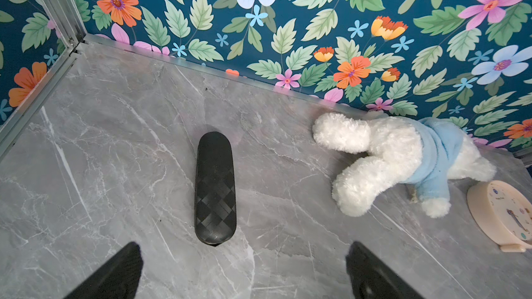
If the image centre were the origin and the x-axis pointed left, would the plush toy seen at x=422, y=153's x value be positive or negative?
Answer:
negative
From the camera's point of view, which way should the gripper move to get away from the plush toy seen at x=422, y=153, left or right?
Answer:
left
